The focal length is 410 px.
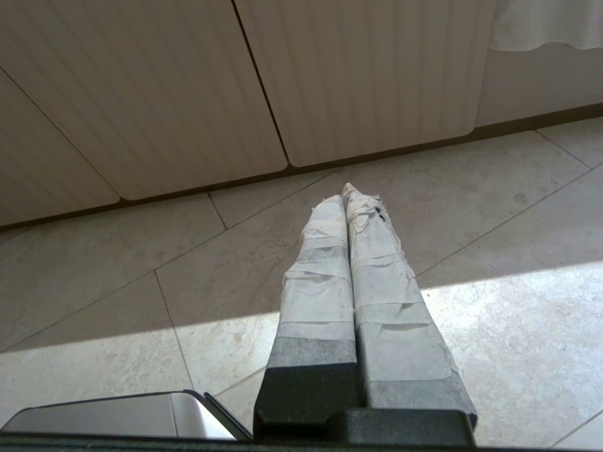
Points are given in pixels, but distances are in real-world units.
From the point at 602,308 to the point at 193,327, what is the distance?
2.435 feet

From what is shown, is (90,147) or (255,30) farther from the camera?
(90,147)

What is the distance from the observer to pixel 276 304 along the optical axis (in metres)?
0.805

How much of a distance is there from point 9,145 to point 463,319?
3.118ft

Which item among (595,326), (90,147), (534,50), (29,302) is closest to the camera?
(595,326)

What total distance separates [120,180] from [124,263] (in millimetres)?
193

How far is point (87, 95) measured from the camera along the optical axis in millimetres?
750

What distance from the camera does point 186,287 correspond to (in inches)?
34.47

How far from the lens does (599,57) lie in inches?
29.37

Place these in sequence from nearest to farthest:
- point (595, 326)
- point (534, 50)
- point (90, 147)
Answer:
point (595, 326), point (534, 50), point (90, 147)

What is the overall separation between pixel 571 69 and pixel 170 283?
3.056 feet

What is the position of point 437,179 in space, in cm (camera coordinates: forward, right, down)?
(88.4, 30.1, -10.2)

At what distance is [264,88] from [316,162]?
0.230 meters

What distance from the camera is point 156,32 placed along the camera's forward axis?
65.9cm

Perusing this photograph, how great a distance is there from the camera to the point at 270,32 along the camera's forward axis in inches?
26.27

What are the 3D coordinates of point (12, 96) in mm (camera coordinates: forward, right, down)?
(741, -522, -235)

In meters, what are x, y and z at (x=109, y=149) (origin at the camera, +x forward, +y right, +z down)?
(0.859, -0.402, -0.161)

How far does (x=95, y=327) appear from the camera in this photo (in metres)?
0.869

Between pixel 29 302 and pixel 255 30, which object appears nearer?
pixel 255 30

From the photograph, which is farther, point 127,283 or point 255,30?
point 127,283

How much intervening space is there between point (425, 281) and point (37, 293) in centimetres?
87.5

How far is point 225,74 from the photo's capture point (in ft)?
2.394

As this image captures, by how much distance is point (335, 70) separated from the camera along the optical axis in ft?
2.402
